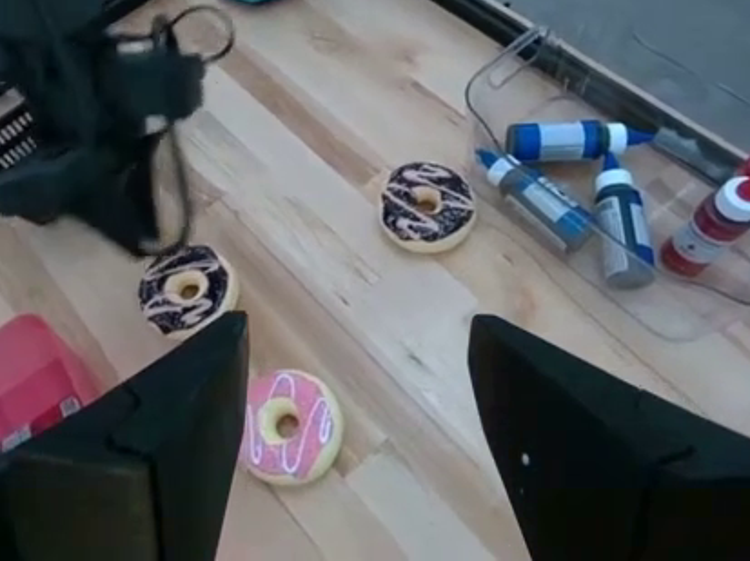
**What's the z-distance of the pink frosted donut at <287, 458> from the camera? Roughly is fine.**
416mm

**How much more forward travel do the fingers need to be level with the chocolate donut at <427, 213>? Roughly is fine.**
376mm

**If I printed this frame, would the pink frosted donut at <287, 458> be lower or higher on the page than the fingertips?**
Lower

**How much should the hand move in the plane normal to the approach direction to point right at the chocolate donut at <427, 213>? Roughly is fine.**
Right: 91mm; down: 100mm

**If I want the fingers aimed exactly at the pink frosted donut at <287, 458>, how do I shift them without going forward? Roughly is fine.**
Left: 24mm; down: 236mm

